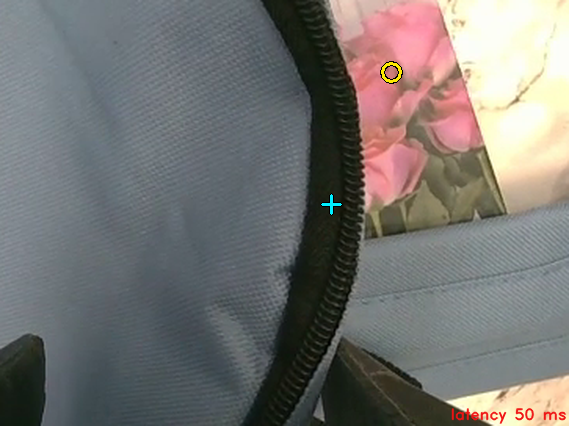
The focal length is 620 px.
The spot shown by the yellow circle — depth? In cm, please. 18.7cm.
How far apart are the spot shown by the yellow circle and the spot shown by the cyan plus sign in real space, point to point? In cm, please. 7.2cm.
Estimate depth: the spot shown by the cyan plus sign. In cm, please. 13.0cm.
